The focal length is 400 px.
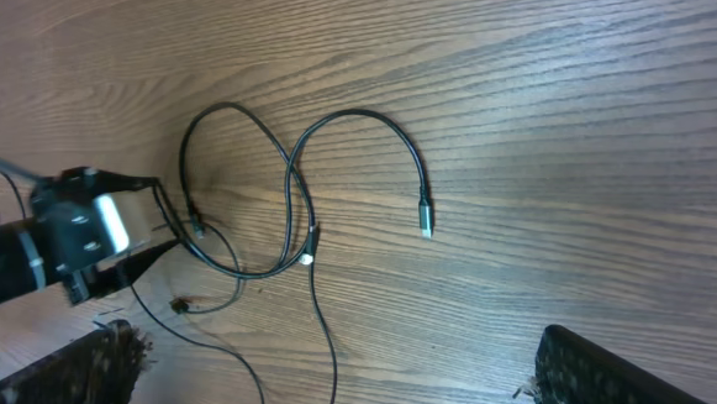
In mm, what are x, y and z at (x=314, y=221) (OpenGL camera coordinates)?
(-43, -19, -382)

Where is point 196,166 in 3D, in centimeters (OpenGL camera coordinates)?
(-18.2, 4.0, -44.3)

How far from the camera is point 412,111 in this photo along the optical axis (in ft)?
1.067

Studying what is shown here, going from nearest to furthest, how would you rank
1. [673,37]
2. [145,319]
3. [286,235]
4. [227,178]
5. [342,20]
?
[673,37] < [342,20] < [286,235] < [227,178] < [145,319]

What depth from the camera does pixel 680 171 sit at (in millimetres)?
258

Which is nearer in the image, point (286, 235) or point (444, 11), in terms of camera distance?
point (444, 11)

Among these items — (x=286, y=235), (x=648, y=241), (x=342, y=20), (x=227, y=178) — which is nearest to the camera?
(x=648, y=241)

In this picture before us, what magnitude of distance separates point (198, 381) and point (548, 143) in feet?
1.612

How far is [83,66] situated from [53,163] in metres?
0.167

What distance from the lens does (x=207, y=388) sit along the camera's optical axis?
505 mm

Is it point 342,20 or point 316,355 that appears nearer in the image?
point 342,20

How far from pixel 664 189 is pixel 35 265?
1.439 feet

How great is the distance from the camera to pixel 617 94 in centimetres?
26.4

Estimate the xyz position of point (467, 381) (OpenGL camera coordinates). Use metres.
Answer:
(0.093, -0.153, -0.348)

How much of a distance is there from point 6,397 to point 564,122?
0.307m

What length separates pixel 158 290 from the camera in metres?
0.514

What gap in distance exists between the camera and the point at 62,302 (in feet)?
2.074

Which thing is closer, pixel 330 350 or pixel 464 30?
pixel 464 30

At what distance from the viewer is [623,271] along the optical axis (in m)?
0.281

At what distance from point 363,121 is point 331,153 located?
0.142 ft

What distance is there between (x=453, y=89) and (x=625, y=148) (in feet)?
0.400

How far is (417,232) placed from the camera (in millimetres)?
343

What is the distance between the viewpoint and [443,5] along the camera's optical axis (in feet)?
0.985
